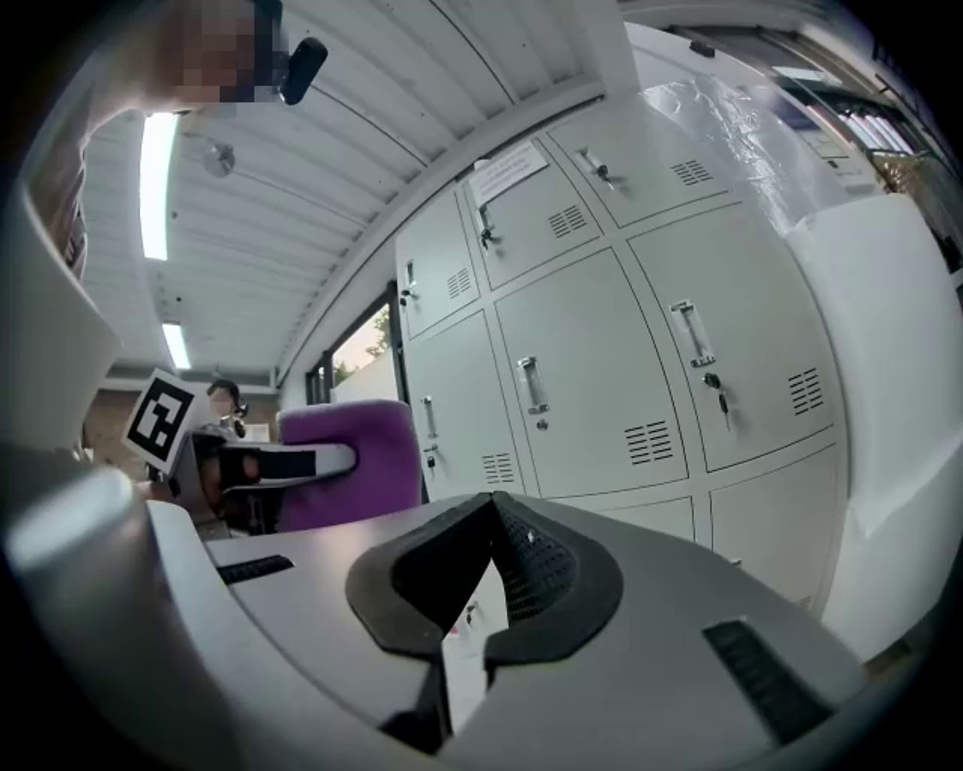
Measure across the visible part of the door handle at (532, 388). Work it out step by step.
Real size ~ 10.9 cm
Endpoints: (525, 357), (539, 413)
Size in pixels = sqrt((539 - 525)**2 + (413 - 357)**2) = 58 px
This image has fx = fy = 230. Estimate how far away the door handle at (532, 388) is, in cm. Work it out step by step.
Depth = focal length * real size / size in pixels = 230 * 10.9 / 58 = 43.2 cm
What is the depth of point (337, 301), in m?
2.044
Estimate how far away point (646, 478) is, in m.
0.308
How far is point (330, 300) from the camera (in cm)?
202.4
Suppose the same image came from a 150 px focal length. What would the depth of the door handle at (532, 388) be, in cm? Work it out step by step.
Depth = focal length * real size / size in pixels = 150 * 10.9 / 58 = 28.2 cm
